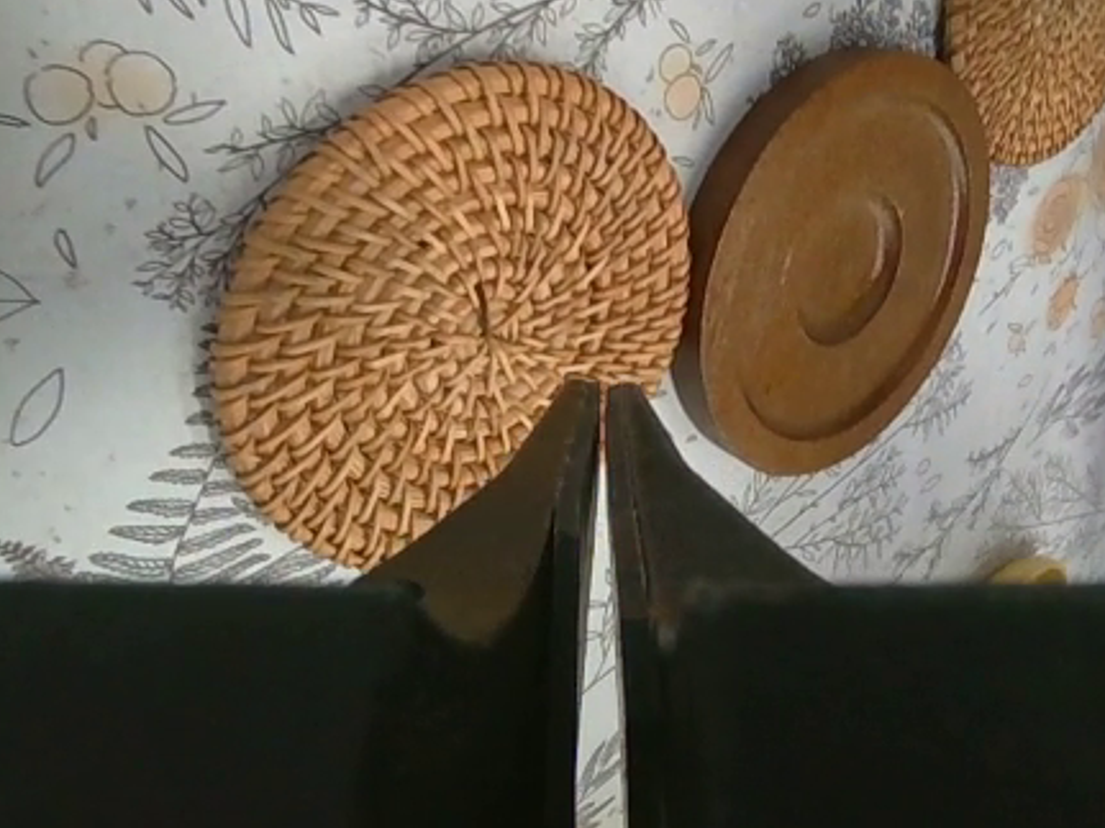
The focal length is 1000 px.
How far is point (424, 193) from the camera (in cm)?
16.6
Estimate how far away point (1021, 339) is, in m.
0.341
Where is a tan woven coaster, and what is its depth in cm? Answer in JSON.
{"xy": [449, 308], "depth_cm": 17.7}
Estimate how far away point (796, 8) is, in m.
0.219
